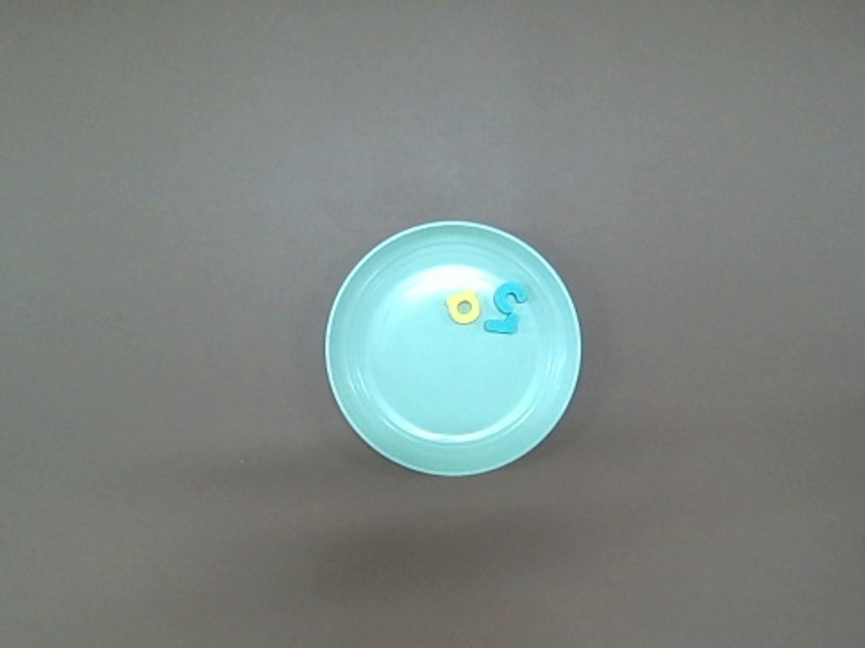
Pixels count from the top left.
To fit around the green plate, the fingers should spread 19.9 centimeters.
